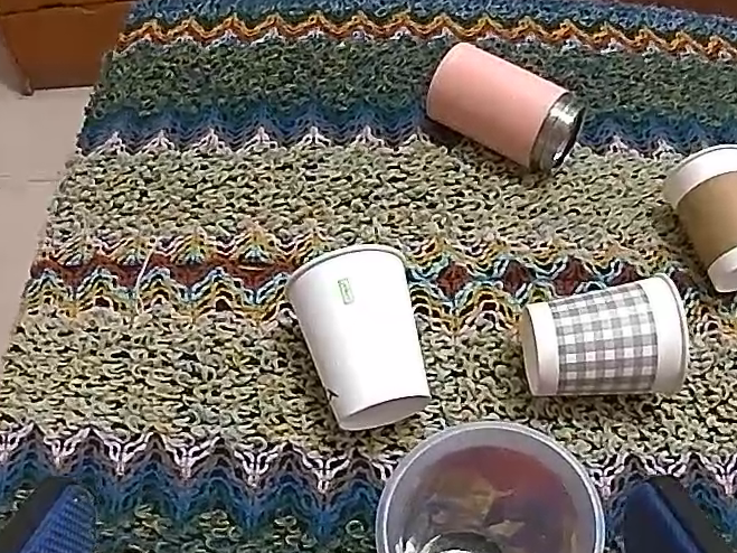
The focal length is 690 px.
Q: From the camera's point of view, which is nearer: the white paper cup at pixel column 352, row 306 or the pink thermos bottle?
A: the white paper cup
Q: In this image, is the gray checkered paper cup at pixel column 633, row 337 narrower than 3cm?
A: no
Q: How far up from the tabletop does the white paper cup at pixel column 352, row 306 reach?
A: about 6.9cm
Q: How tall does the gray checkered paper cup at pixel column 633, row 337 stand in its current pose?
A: about 6.9cm
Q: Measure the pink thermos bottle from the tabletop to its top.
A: about 6.0cm
